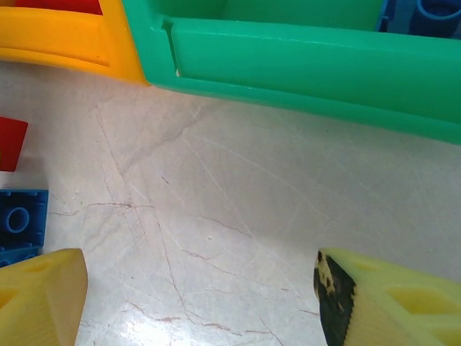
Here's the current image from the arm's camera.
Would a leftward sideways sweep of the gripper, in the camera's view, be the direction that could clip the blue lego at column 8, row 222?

yes

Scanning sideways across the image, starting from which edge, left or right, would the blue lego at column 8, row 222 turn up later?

right

